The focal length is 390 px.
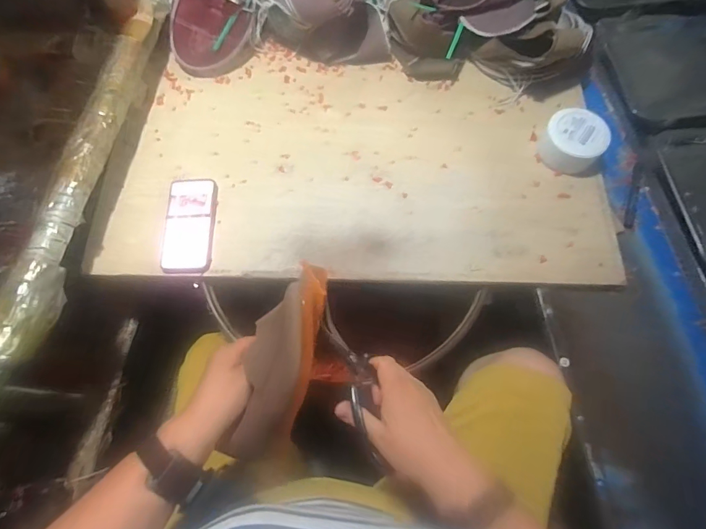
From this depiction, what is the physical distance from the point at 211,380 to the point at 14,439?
504 millimetres

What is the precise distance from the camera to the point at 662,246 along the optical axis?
69.2 cm

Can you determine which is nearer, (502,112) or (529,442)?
(529,442)

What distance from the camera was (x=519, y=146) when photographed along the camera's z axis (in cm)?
73.8

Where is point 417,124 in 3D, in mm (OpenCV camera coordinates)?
(122, -265, 748)

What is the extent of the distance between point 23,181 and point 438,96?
2.403ft

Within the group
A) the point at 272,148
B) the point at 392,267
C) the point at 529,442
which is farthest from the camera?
the point at 272,148

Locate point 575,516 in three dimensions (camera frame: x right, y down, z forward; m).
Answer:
(0.314, 0.356, 0.557)

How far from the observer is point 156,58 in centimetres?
78.1

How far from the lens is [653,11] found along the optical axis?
86.8cm

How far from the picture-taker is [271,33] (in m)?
0.842

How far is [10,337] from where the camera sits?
0.508 m

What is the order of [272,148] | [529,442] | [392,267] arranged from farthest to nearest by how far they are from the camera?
[272,148] > [392,267] > [529,442]

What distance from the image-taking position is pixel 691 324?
65.2 cm

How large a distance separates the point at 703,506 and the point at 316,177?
0.788m

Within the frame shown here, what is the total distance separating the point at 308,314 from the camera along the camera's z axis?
0.382 m

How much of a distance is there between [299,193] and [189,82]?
347mm

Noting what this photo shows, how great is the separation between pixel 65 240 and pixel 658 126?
103.8cm

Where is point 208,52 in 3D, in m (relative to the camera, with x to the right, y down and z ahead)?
(-0.289, -0.423, 0.788)

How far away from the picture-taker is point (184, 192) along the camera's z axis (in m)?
0.687

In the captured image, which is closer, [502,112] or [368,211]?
[368,211]

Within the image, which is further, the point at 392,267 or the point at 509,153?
the point at 509,153

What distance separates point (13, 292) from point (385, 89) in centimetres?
69.3
